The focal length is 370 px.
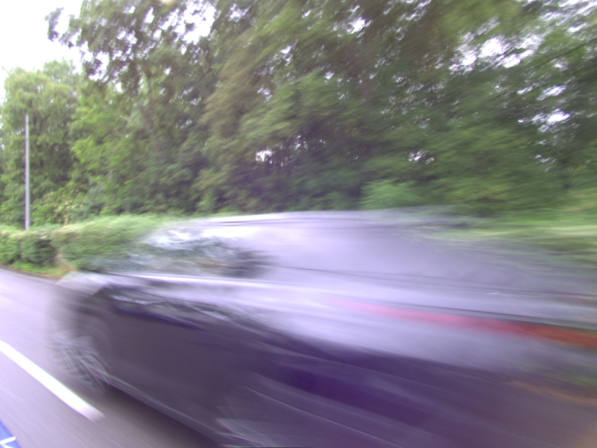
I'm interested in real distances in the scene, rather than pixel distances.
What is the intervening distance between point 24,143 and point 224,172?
78.8 feet

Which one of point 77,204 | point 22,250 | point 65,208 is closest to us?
point 22,250

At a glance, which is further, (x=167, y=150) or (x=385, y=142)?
(x=167, y=150)

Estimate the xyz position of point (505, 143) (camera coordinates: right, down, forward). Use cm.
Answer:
(652, -250, 1230)

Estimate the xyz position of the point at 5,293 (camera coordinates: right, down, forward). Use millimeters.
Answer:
(-7492, 1719, 9030)

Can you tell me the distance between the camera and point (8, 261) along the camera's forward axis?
15532 millimetres

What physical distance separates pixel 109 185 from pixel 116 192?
2981mm

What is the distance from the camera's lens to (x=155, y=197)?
21.4 meters

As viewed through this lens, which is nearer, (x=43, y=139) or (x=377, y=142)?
(x=377, y=142)

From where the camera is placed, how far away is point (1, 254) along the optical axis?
15.8 m

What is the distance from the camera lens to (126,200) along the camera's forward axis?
67.6ft

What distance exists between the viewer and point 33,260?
13275 millimetres

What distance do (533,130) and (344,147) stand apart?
7291 millimetres

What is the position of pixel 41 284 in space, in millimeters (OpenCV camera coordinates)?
(-7804, 1781, 10794)

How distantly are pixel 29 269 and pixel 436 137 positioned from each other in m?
16.0

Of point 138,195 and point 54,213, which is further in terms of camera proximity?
point 54,213

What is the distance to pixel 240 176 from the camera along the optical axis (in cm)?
1700

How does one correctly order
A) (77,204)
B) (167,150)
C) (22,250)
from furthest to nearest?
(77,204) → (167,150) → (22,250)

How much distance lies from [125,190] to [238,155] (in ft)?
36.2

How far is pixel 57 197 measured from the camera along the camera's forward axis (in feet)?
96.2

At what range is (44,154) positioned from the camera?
105 feet

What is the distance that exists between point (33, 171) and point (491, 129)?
36.3m

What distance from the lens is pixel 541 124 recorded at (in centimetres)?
1526
